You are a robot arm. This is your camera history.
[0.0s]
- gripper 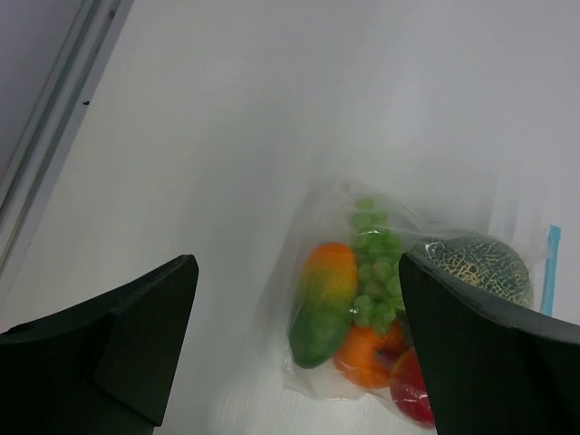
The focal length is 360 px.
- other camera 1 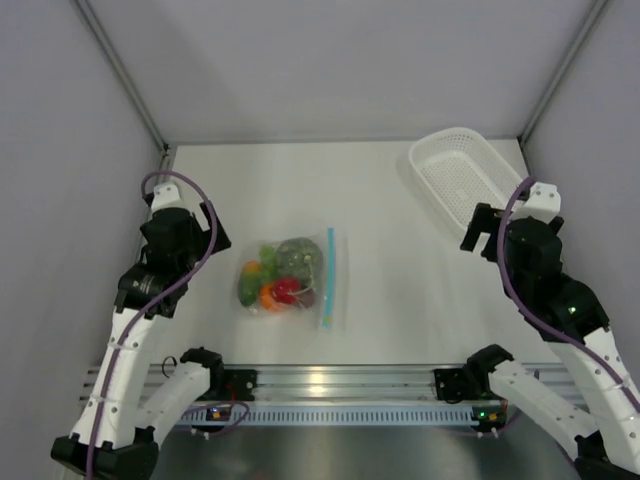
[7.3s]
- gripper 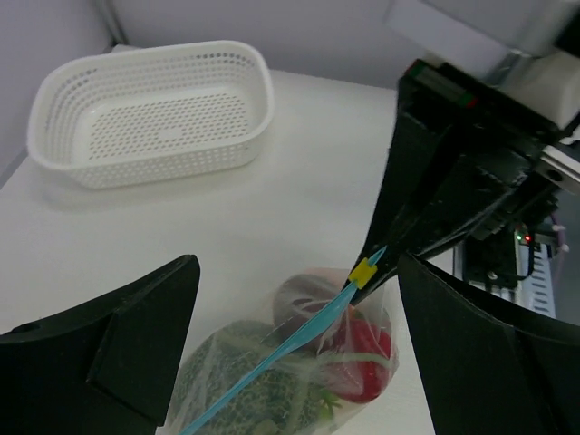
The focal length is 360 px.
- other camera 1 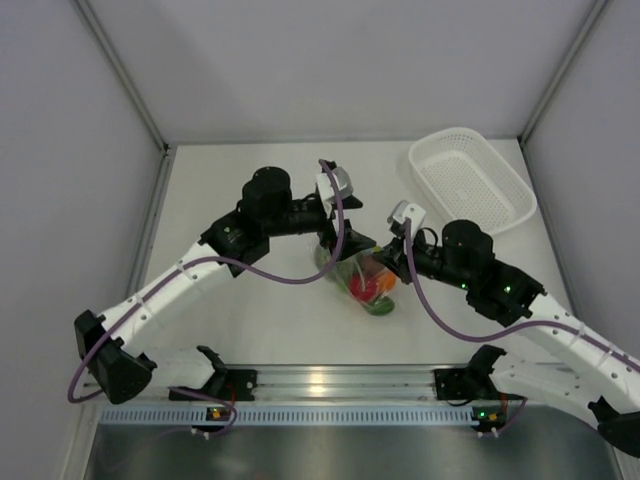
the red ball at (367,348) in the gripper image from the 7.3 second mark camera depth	26 cm
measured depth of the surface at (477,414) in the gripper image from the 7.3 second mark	8 cm
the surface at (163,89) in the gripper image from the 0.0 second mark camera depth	40 cm
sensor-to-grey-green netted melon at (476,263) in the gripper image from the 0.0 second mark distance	30 cm
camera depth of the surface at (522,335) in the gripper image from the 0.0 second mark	7 cm
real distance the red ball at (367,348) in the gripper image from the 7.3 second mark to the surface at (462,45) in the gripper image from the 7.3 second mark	22 cm
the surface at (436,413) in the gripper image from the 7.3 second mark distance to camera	11 cm
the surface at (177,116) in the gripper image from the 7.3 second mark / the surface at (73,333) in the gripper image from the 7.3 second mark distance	62 cm
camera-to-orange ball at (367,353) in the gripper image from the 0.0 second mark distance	32 cm
